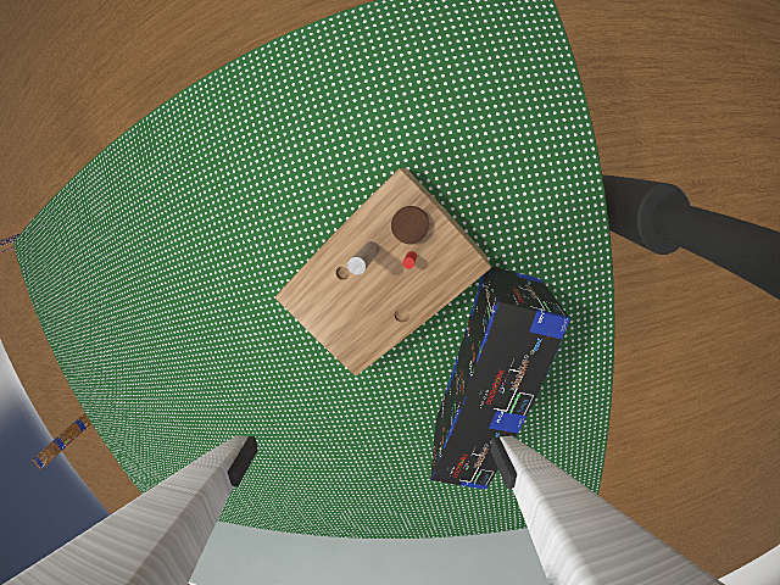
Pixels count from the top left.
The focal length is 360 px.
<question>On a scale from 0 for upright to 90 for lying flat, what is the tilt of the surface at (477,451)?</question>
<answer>90°</answer>
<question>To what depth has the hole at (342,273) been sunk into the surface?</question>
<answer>0.7cm</answer>
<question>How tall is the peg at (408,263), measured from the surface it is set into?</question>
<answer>2.6cm</answer>
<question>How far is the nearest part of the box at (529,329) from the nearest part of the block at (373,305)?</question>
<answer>0.6cm</answer>
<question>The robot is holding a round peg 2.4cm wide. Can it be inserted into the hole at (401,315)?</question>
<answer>No</answer>
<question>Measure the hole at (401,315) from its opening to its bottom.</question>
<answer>0.5cm</answer>
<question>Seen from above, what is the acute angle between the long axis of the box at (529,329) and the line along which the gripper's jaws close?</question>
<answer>79°</answer>
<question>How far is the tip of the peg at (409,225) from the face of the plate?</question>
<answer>1.1cm</answer>
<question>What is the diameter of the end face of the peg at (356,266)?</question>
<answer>1.7cm</answer>
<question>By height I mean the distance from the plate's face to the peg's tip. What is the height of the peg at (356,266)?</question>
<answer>6.5cm</answer>
